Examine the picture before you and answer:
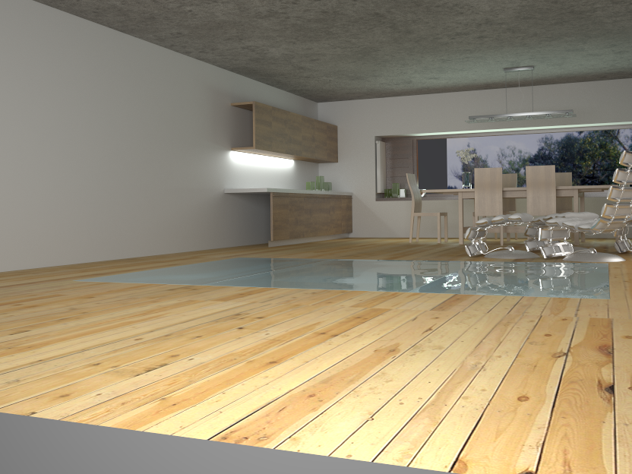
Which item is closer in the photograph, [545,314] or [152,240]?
[545,314]

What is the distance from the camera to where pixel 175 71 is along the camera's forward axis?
8.15 metres

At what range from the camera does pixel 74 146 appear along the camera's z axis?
6644 mm

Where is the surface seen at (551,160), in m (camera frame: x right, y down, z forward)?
(3.89, -1.26, 11.00)

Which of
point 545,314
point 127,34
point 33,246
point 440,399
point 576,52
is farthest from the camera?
point 576,52

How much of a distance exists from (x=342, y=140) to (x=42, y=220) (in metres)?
6.63

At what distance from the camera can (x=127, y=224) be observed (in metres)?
7.39

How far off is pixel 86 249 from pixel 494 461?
6.11 m

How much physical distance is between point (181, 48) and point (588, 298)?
5977 millimetres

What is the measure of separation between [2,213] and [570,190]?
6.54 m

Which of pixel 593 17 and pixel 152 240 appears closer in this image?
pixel 593 17

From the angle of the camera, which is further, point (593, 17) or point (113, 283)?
point (593, 17)

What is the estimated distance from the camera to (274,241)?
9357mm

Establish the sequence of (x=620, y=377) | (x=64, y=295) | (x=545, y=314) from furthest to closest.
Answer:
1. (x=64, y=295)
2. (x=545, y=314)
3. (x=620, y=377)

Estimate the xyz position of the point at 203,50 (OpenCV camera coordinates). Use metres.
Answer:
(-1.36, -2.26, 8.10)

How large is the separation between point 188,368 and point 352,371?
0.52 meters

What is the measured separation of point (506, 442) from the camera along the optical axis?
143cm

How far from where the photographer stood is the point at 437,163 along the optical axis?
1176cm

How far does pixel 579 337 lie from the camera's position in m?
2.54

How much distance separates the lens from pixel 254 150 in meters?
9.50

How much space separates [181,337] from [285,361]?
63 cm

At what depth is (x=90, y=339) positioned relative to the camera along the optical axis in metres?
2.69

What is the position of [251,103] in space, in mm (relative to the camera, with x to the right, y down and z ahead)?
(-894, -1837, 9221)
